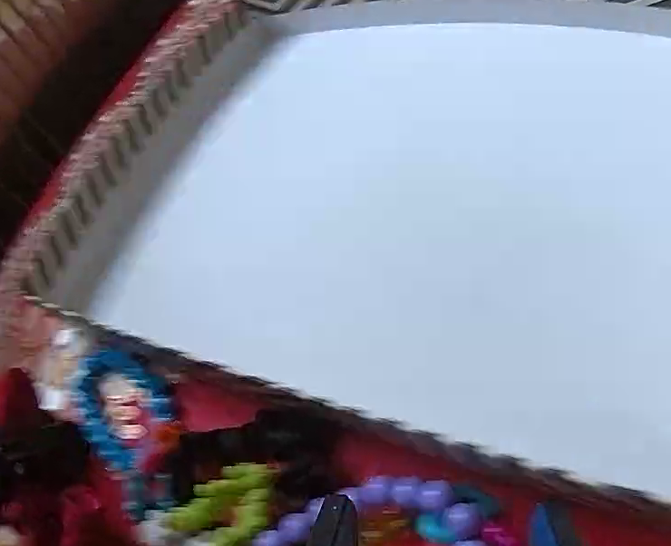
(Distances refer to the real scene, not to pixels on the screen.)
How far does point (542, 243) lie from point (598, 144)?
0.053 meters

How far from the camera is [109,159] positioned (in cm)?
28.5

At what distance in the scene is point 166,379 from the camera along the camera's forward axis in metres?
0.217

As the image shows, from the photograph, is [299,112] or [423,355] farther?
[299,112]

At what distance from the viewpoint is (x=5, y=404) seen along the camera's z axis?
196 millimetres

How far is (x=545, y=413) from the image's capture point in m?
0.151

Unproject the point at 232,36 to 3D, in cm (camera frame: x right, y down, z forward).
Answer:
(-7.0, -15.2, 33.3)

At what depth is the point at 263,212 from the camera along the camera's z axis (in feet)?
0.822

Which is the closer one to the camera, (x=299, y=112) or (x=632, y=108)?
(x=632, y=108)

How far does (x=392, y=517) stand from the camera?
0.148 meters

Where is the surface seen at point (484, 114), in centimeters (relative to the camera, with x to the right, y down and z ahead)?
(6.2, -7.0, 23.0)

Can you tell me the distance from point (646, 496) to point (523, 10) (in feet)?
0.793

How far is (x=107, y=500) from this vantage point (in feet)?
0.671

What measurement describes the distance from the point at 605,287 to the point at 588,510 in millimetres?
72

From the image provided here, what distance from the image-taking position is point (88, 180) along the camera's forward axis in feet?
0.910

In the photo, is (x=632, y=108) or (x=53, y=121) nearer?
(x=632, y=108)

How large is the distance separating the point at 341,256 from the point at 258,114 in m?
0.124

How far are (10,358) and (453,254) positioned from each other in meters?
0.262

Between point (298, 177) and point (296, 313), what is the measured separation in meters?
0.074

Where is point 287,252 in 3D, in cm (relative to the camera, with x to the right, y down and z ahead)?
(-2.0, -0.9, 23.0)

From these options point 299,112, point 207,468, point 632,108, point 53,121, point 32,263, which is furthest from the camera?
point 53,121

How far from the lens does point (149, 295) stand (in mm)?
255

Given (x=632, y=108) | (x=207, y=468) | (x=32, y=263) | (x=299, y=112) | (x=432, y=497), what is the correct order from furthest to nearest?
(x=299, y=112) → (x=32, y=263) → (x=632, y=108) → (x=207, y=468) → (x=432, y=497)
